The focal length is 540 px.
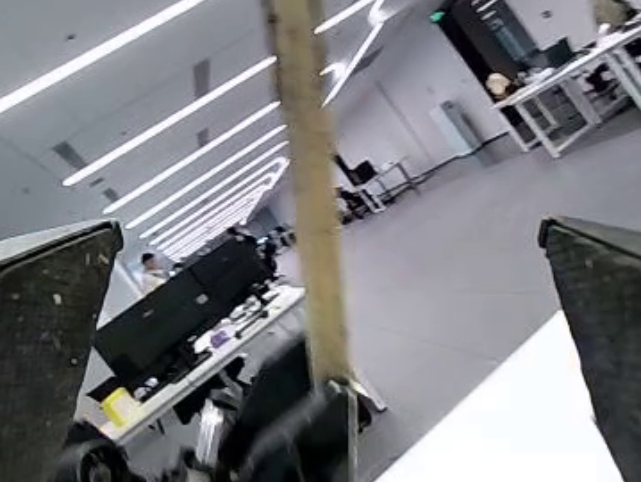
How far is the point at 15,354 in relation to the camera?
0.071 metres

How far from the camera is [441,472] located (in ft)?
2.099

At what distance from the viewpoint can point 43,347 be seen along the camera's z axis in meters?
0.077

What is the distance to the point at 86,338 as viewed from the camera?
0.294 ft

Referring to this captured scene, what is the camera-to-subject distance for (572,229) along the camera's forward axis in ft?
0.286

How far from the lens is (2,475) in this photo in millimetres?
71

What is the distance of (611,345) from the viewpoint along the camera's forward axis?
79mm

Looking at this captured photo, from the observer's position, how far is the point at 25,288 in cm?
7.4

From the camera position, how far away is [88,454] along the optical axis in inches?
9.58
